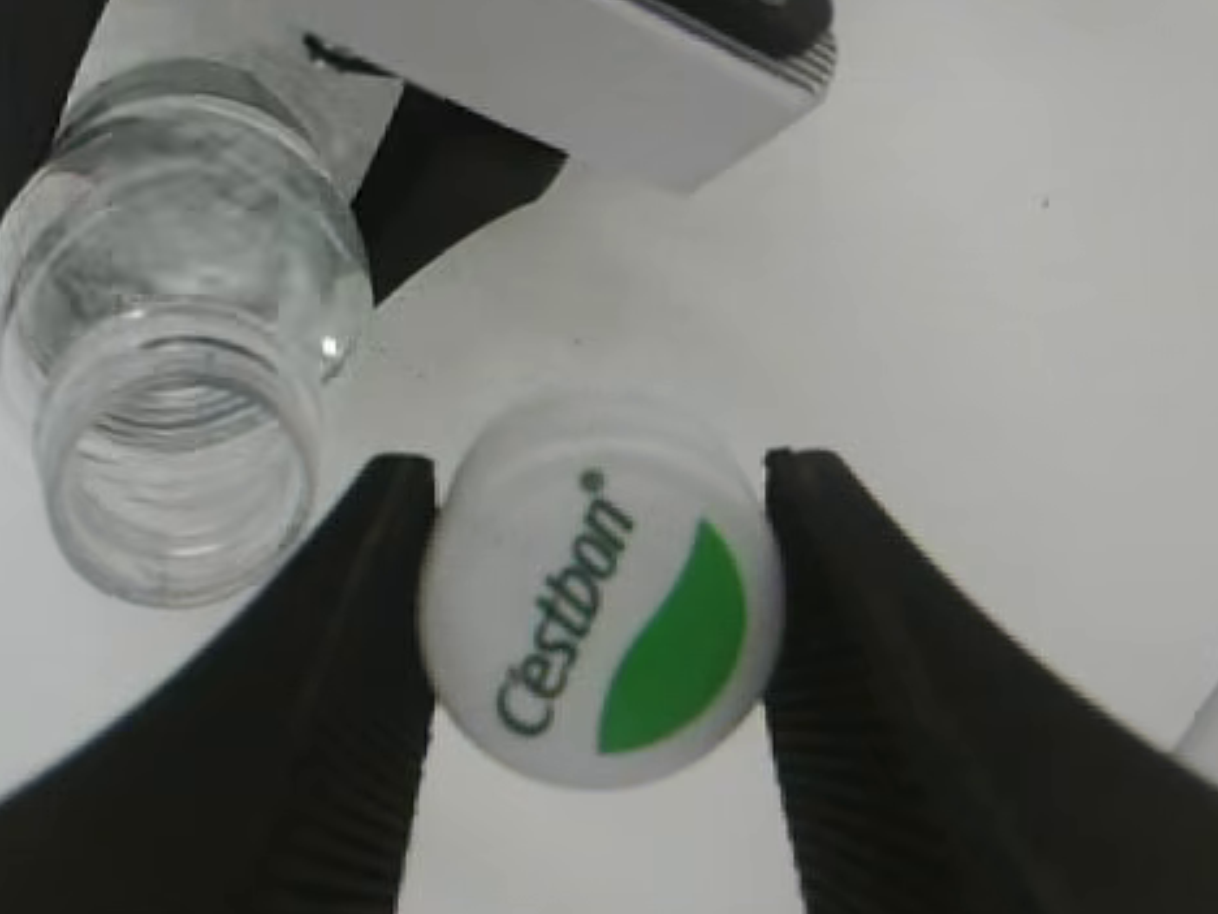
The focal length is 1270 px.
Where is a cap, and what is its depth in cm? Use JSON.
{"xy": [605, 610], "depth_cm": 9.9}
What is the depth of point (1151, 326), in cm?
37.5
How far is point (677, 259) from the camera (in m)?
0.329
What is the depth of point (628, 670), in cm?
10.0
